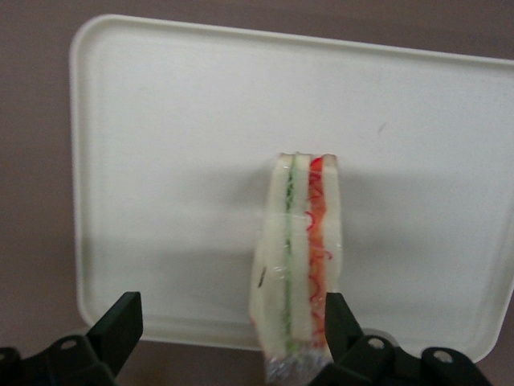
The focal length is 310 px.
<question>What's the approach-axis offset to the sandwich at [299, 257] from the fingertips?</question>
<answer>44 mm in the pointing direction.</answer>
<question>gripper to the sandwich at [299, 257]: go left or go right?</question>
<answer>Looks like right.</answer>
